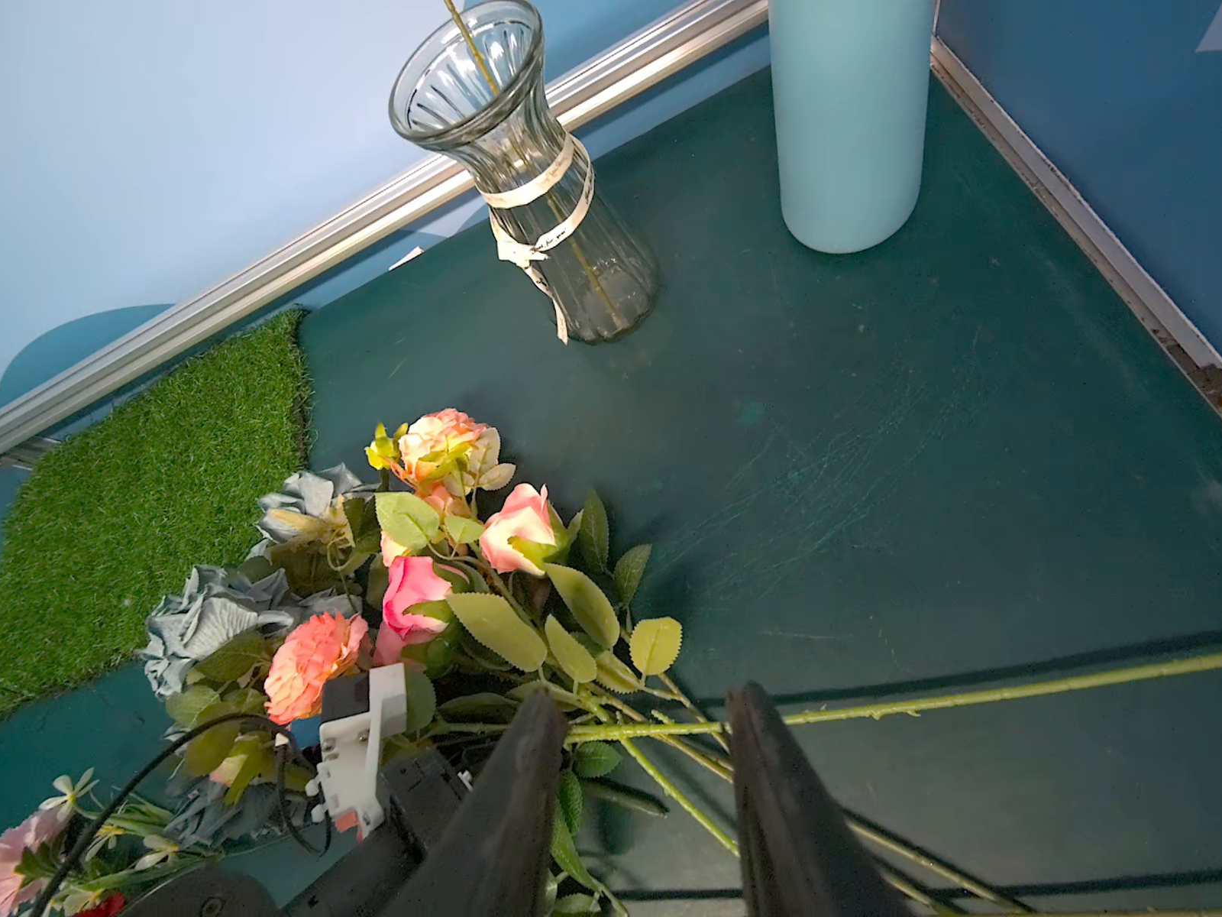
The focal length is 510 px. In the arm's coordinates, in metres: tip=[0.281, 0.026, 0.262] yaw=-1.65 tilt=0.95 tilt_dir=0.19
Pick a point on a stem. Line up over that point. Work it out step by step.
Stem: pixel (1135, 673)
Spot straight below the gripper: (786, 706)
Offset right in the picture ~ 0.175 m
Offset up in the picture ~ 0.017 m
Picture right, in the arm's axes = (cos(yaw), sin(yaw)) = (cos(-1.65), sin(-1.65)) = (-0.079, -0.997)
Picture up, in the arm's axes = (-sin(yaw), cos(yaw)) = (0.997, -0.079)
Move = offset right * picture right + offset up * picture up = 0.175 * (-0.079, -0.997) + 0.017 * (0.997, -0.079) = (0.003, -0.176) m
Target = tip + move = (0.281, 0.026) + (0.003, -0.176) = (0.284, -0.150) m
Distance to move = sqrt(0.003**2 + (-0.176)**2) = 0.176 m
Lined up already (within 0.02 m)? 0.176 >= 0.02, so no
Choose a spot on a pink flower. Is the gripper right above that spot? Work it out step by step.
Pink flower: pixel (315, 654)
Spot straight below the gripper: (786, 706)
Offset right in the picture ~ -0.270 m
Offset up in the picture ~ 0.025 m
Picture right, in the arm's axes = (cos(yaw), sin(yaw)) = (cos(-1.65), sin(-1.65)) = (-0.079, -0.997)
Picture up, in the arm's axes = (-sin(yaw), cos(yaw)) = (0.997, -0.079)
Move = offset right * picture right + offset up * picture up = -0.270 * (-0.079, -0.997) + 0.025 * (0.997, -0.079) = (0.046, 0.267) m
Target = tip + move = (0.281, 0.026) + (0.046, 0.267) = (0.327, 0.293) m
Distance to move = sqrt(0.046**2 + 0.267**2) = 0.271 m
Lined up (within 0.02 m)? 0.271 >= 0.02, so no
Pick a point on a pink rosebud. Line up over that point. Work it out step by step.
Pink rosebud: pixel (524, 520)
Spot straight below the gripper: (786, 706)
Offset right in the picture ~ -0.166 m
Offset up in the picture ~ 0.111 m
Picture right, in the arm's axes = (cos(yaw), sin(yaw)) = (cos(-1.65), sin(-1.65)) = (-0.079, -0.997)
Picture up, in the arm's axes = (-sin(yaw), cos(yaw)) = (0.997, -0.079)
Move = offset right * picture right + offset up * picture up = -0.166 * (-0.079, -0.997) + 0.111 * (0.997, -0.079) = (0.124, 0.157) m
Target = tip + move = (0.281, 0.026) + (0.124, 0.157) = (0.405, 0.183) m
Distance to move = sqrt(0.124**2 + 0.157**2) = 0.200 m
Lined up already (within 0.02 m)? 0.200 >= 0.02, so no
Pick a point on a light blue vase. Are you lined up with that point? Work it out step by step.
Light blue vase: pixel (850, 49)
Spot straight below the gripper: (786, 706)
Offset right in the picture ~ 0.080 m
Offset up in the picture ~ 0.291 m
Picture right, in the arm's axes = (cos(yaw), sin(yaw)) = (cos(-1.65), sin(-1.65)) = (-0.079, -0.997)
Picture up, in the arm's axes = (-sin(yaw), cos(yaw)) = (0.997, -0.079)
Move = offset right * picture right + offset up * picture up = 0.080 * (-0.079, -0.997) + 0.291 * (0.997, -0.079) = (0.284, -0.103) m
Target = tip + move = (0.281, 0.026) + (0.284, -0.103) = (0.565, -0.077) m
Distance to move = sqrt(0.284**2 + (-0.103)**2) = 0.302 m
Lined up (within 0.02 m)? 0.302 >= 0.02, so no
